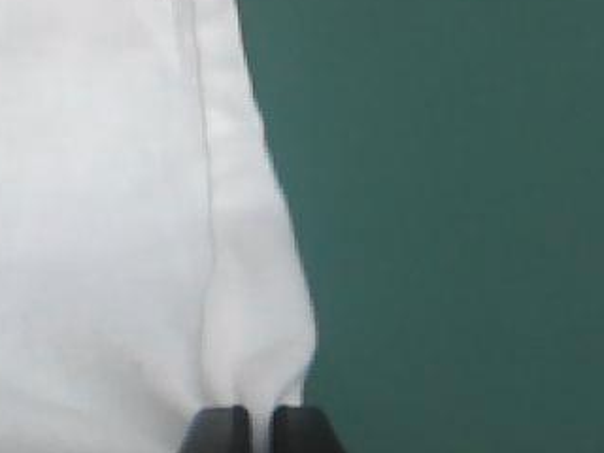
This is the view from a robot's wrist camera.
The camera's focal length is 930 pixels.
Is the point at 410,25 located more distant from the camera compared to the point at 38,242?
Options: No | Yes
Yes
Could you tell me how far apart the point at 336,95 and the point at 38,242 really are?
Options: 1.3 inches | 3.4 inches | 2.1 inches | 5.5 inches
3.4 inches
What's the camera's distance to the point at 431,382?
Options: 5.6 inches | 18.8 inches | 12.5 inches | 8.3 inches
8.3 inches
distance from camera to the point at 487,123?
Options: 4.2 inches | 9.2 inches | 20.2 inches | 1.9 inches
9.2 inches
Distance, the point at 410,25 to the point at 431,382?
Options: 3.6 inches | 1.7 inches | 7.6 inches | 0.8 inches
3.6 inches
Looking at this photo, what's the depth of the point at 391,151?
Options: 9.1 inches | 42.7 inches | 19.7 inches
9.1 inches
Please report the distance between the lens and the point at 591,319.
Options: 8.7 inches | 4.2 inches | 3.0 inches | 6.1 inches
8.7 inches
